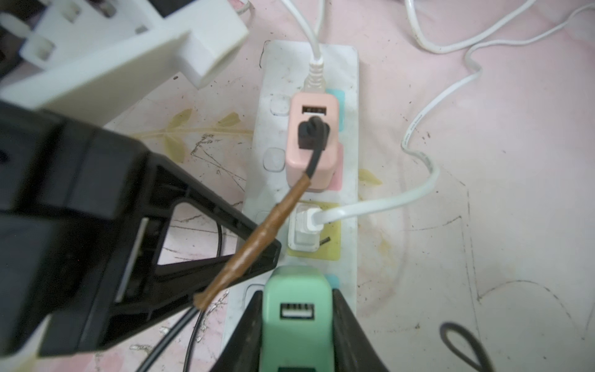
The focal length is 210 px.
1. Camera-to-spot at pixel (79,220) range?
6.1 cm
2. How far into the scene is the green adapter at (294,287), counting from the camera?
8.0 cm
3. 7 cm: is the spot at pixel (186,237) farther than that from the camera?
yes
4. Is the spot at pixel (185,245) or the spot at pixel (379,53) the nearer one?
the spot at pixel (185,245)
